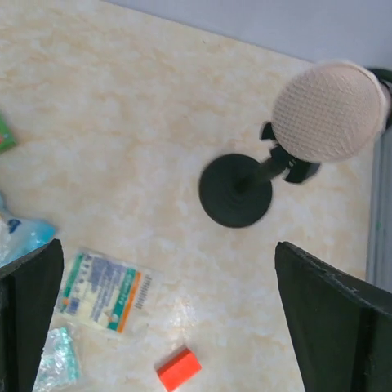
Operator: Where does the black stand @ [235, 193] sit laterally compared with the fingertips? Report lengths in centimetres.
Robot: 8.7 right
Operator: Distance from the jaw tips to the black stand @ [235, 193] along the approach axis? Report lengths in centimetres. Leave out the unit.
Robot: 25.1
